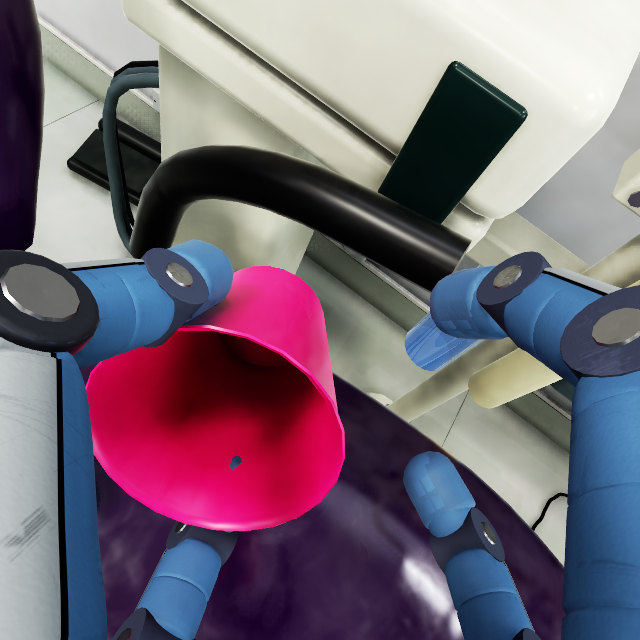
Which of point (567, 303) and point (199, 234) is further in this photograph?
point (199, 234)

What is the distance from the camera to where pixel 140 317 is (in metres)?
0.081

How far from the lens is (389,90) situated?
0.305 meters

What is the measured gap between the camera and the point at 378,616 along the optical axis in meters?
0.313

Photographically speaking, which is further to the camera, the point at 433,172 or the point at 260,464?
the point at 433,172

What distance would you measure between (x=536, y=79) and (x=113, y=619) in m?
0.427

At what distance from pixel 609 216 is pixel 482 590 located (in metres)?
0.704

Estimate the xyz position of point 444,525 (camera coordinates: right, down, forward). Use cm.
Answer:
(3.8, 6.3, 13.3)

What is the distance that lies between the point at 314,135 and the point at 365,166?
0.174ft

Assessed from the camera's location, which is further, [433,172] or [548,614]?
[548,614]

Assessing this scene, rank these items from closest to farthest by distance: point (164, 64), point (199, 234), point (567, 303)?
1. point (567, 303)
2. point (164, 64)
3. point (199, 234)

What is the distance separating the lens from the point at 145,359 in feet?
0.445

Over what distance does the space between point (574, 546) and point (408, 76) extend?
0.308 meters

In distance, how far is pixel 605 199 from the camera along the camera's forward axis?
2.110 feet

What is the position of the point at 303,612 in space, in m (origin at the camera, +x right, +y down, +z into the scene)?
(-0.011, 0.204, 0.304)

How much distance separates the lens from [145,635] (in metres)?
0.108

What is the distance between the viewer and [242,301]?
0.124 m

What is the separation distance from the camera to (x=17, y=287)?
0.197 feet

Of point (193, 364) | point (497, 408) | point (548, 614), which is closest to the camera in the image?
point (193, 364)

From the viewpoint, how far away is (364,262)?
1001 mm

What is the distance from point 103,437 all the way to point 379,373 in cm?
91.2

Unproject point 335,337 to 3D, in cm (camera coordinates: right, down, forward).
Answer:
(3.6, 4.1, 101.8)

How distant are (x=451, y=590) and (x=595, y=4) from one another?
368 millimetres
